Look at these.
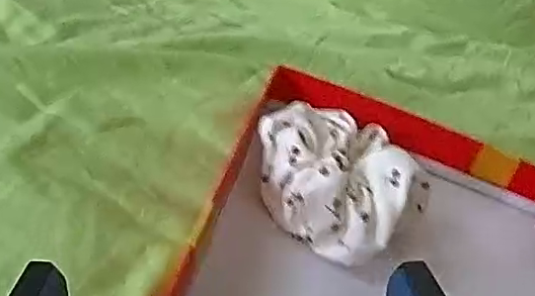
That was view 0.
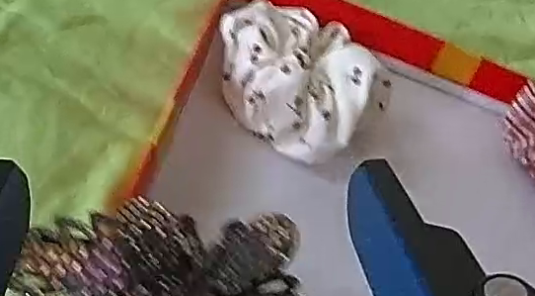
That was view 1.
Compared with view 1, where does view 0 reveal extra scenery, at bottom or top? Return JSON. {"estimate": "top"}
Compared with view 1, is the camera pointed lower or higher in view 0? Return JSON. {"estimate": "higher"}
